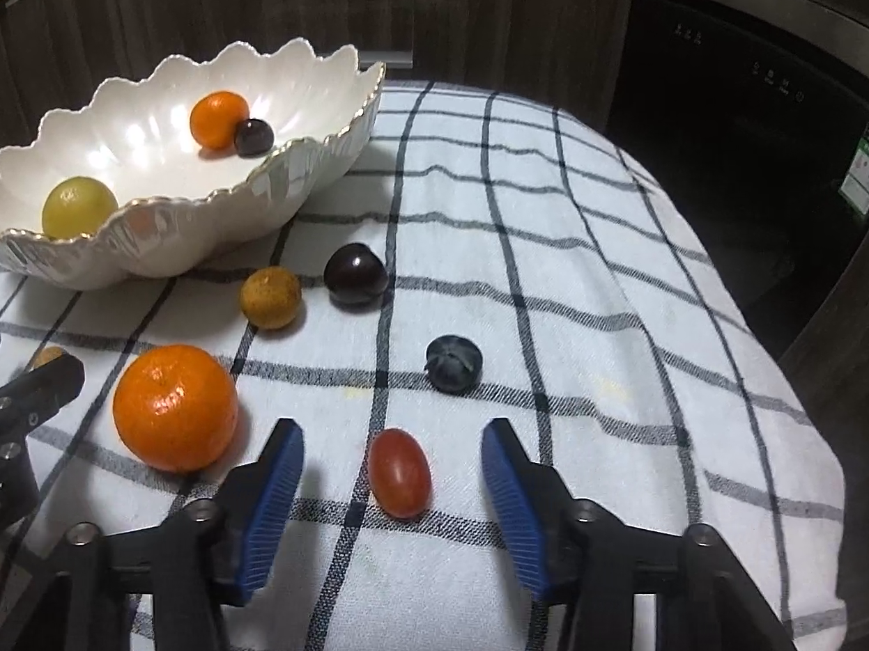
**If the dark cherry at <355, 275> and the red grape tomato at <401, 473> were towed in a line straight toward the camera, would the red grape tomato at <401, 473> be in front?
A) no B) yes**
B

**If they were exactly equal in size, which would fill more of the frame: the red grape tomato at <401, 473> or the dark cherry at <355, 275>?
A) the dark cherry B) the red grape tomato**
B

